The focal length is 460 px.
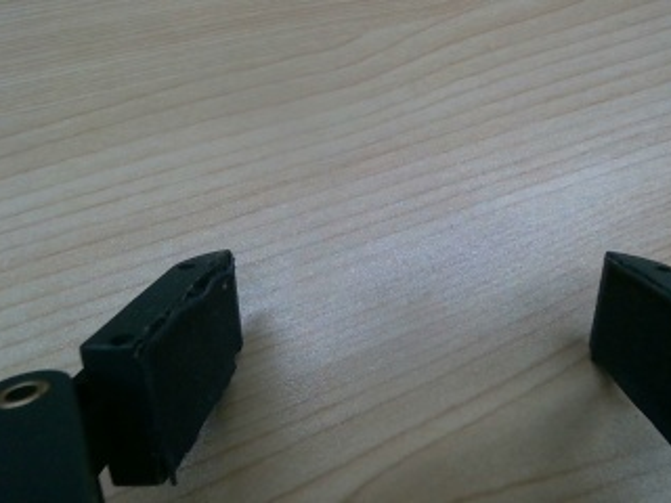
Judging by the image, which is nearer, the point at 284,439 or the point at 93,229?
the point at 284,439

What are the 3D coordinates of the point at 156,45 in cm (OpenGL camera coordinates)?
(-6.0, 7.0, -15.8)

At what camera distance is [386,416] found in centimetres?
9.6

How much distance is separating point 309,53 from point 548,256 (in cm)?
10.0

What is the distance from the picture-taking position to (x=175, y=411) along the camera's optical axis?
70mm

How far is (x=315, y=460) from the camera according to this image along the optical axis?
0.307 feet

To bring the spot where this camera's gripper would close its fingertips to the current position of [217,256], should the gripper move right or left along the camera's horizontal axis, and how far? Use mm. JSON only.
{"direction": "left", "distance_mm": 41}

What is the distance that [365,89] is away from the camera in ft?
0.464

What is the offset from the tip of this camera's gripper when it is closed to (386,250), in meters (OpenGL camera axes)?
(-0.006, 0.008, -0.002)

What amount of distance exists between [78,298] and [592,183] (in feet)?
0.445

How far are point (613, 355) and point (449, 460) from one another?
0.126ft

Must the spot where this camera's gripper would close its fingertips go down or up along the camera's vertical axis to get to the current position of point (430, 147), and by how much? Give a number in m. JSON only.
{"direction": "up", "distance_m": 0.037}

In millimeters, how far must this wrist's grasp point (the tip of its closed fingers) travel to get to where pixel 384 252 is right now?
10

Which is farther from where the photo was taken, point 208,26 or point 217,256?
point 208,26

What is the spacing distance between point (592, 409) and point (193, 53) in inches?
6.11

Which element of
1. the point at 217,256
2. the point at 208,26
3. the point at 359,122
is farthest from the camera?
the point at 208,26

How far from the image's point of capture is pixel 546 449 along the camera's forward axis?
0.090 meters

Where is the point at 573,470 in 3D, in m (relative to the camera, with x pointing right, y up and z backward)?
(0.048, -0.044, -0.088)

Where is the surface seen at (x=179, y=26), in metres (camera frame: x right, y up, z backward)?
(-0.054, 0.078, -0.162)

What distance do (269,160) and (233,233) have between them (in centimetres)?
2.5

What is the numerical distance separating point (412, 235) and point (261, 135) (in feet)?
0.179

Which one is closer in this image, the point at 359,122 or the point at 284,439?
the point at 284,439

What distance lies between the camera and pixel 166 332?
0.068 metres

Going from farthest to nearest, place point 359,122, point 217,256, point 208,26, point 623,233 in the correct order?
point 208,26
point 359,122
point 623,233
point 217,256

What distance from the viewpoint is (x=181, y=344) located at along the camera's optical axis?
71mm

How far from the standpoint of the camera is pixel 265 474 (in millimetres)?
93

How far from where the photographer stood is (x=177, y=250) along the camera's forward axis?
0.119m
